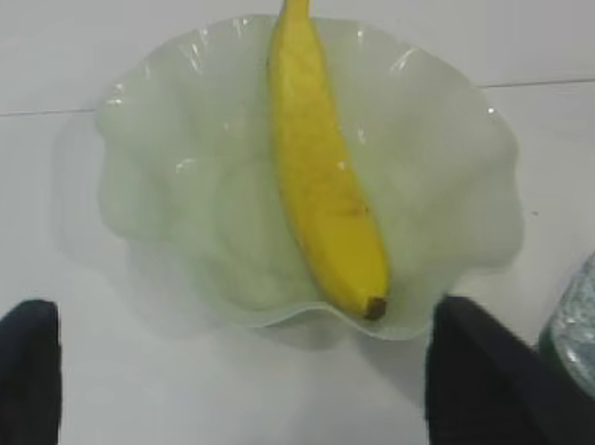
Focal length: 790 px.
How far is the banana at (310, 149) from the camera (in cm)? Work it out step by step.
Physical size ~ 4.1 cm
Edges: (274, 159), (346, 140)
Apparent size = sqrt((346 - 274)**2 + (159 - 140)**2) = 74 px
Distance from the camera = focal length * physical size / apparent size = 790 * 4.1 / 74 = 43.8 cm
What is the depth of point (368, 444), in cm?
35.4
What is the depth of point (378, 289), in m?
0.355
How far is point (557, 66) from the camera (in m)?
0.547
